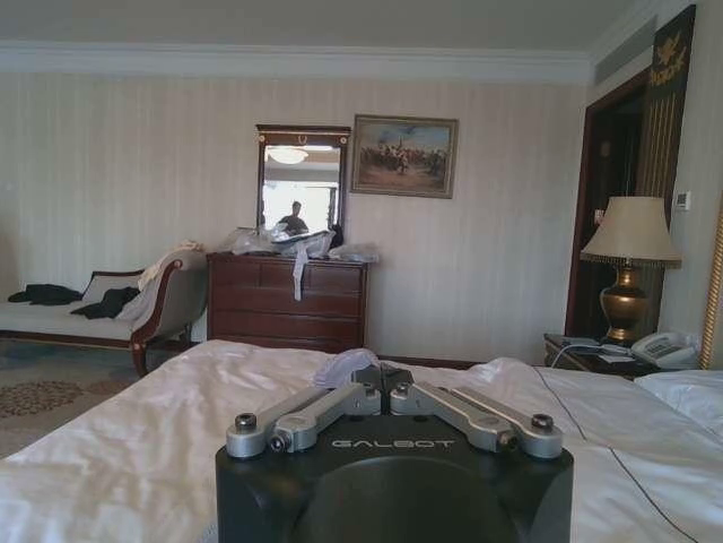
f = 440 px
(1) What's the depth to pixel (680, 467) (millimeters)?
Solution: I'd say 818mm.
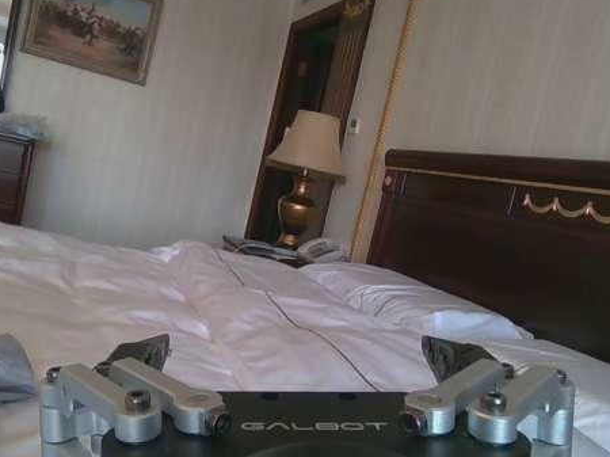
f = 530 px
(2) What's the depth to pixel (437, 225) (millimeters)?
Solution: I'd say 2131mm.
